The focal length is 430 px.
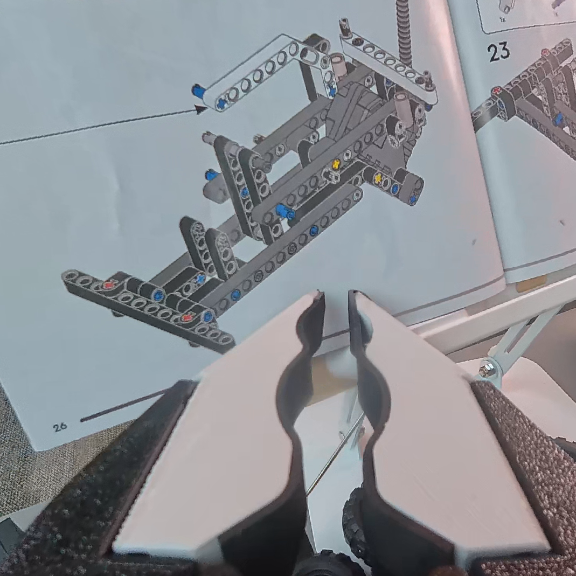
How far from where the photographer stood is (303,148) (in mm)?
156

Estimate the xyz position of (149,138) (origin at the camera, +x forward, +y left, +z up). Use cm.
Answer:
(14.7, 4.0, 4.4)

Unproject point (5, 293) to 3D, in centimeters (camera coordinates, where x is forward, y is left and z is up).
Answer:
(14.0, 8.1, -0.3)

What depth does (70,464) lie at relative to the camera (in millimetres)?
1264

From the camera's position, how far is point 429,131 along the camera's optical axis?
168mm

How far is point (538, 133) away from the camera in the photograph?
18.5cm

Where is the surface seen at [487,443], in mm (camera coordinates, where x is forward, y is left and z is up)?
(73, -38, -29)

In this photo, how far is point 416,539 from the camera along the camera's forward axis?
0.202 ft

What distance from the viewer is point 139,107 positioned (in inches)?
5.77

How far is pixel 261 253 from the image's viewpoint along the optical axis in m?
0.152

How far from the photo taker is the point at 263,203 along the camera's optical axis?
0.153 meters

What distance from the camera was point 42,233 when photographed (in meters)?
0.142
